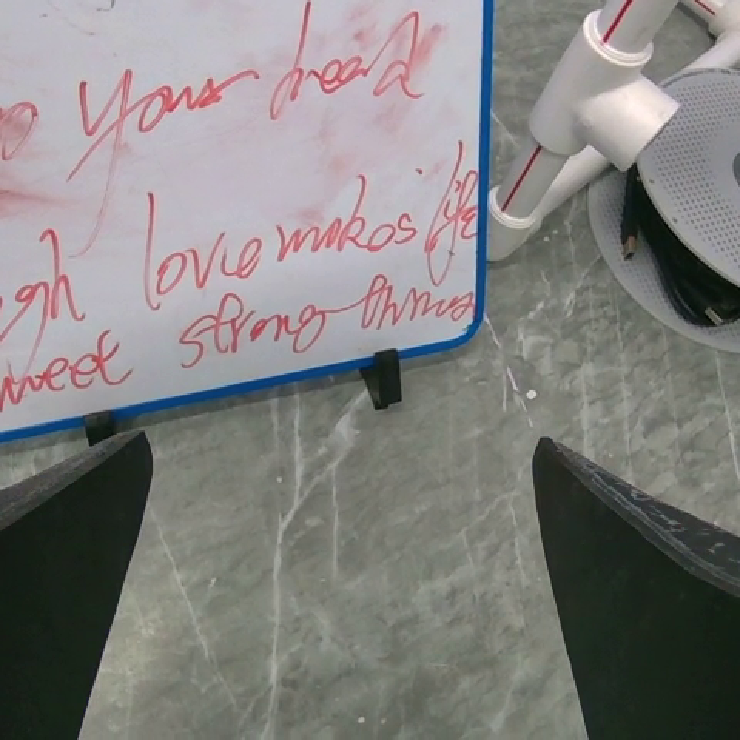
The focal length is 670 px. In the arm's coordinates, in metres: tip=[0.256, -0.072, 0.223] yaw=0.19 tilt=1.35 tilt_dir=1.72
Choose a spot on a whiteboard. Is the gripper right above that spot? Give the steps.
Whiteboard: pixel (145, 199)
Spot straight below the gripper: (270, 590)
Error right in the picture ≈ -0.075 m
Error up in the picture ≈ 0.151 m
Picture right, in the arm's axes = (cos(yaw), sin(yaw)) = (cos(0.19), sin(0.19)) = (0.982, 0.189)
Picture up, in the arm's axes = (-sin(yaw), cos(yaw)) = (-0.189, 0.982)
Move = error right × picture right + error up × picture up = -0.075 × (0.982, 0.189) + 0.151 × (-0.189, 0.982) = (-0.102, 0.134) m
Goal = tip + move = (0.256, -0.072) + (-0.102, 0.134) = (0.154, 0.062) m
Length of the move = √((-0.102)² + 0.134²) = 0.168 m
Lined up (within 0.02 m)? 0.168 ≥ 0.02, so no
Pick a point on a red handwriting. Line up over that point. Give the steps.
Red handwriting: pixel (0, 127)
Spot straight below the gripper: (270, 590)
Error right in the picture ≈ -0.131 m
Error up in the picture ≈ 0.157 m
Picture right, in the arm's axes = (cos(yaw), sin(yaw)) = (cos(0.19), sin(0.19)) = (0.982, 0.189)
Picture up, in the arm's axes = (-sin(yaw), cos(yaw)) = (-0.189, 0.982)
Move = error right × picture right + error up × picture up = -0.131 × (0.982, 0.189) + 0.157 × (-0.189, 0.982) = (-0.158, 0.129) m
Goal = tip + move = (0.256, -0.072) + (-0.158, 0.129) = (0.098, 0.057) m
Length of the move = √((-0.158)² + 0.129²) = 0.204 m
Already lined up (within 0.02 m)? 0.204 ≥ 0.02, so no
